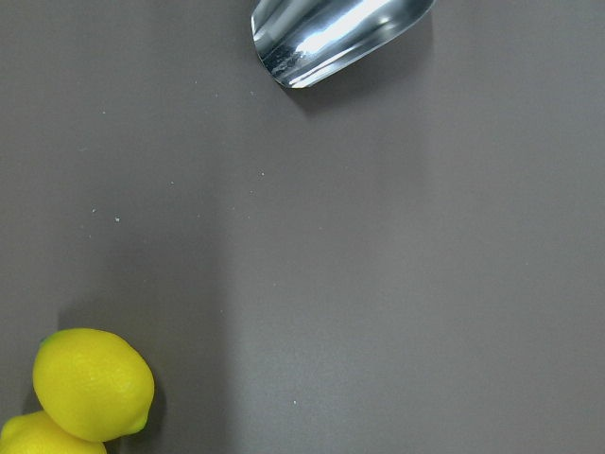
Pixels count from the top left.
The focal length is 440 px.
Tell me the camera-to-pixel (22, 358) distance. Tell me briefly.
13.5 inches or so.
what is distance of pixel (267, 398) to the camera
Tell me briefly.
Maybe 13.6 inches.
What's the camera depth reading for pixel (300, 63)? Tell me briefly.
Pixel (300, 63) sits about 12.7 inches away.
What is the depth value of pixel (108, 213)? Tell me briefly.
About 13.4 inches from the camera.
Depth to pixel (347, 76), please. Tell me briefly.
Pixel (347, 76) sits about 13.3 inches away.
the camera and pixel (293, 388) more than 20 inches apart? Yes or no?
No
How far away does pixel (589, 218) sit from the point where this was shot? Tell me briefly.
It's roughly 13.5 inches from the lens.
